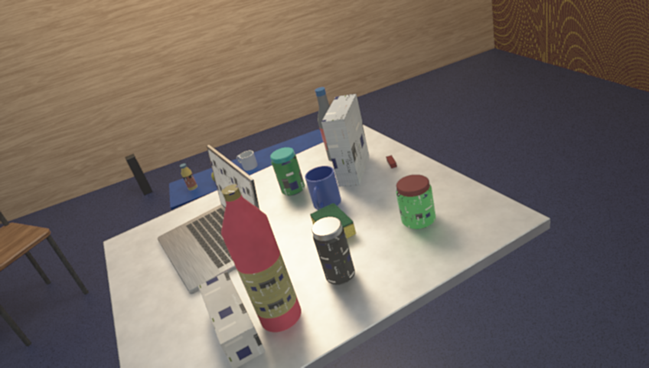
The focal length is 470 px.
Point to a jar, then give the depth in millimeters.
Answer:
[287,171], 1313 millimeters

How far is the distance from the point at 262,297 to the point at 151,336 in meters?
0.305

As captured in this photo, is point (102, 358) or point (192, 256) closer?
point (192, 256)

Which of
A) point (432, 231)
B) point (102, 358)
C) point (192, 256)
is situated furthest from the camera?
point (102, 358)

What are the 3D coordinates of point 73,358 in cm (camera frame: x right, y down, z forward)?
(-123.7, 85.7, 231.1)

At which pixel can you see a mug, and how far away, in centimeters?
(323,188), 121.7 centimeters

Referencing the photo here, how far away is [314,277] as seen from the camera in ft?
3.394

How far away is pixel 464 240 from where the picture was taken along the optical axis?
1.022 metres

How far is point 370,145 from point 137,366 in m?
0.915

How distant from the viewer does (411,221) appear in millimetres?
1080

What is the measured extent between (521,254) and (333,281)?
4.900ft

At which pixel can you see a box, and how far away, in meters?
(230, 320), 0.882 meters

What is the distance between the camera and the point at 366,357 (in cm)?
190.2

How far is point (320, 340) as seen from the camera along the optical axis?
34.77 inches

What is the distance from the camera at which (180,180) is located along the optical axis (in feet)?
8.440

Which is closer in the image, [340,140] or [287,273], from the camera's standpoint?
[287,273]

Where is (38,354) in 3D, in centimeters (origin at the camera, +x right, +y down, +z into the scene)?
(-145.8, 86.9, 239.5)

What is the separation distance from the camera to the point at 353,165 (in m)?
1.288

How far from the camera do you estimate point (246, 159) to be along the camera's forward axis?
244.4 cm

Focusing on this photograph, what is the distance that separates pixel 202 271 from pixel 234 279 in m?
0.094

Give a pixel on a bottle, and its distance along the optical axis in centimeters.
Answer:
(259, 262), 83.8 centimeters
